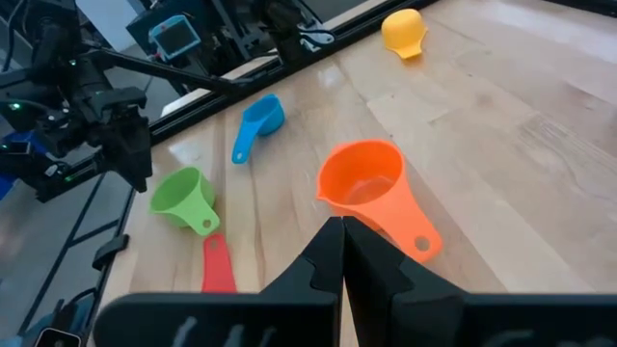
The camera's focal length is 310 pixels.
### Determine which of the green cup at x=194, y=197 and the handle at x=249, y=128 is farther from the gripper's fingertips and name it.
The handle

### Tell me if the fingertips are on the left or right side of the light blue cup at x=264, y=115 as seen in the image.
Right

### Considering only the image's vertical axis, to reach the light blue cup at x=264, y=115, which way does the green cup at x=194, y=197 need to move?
Up

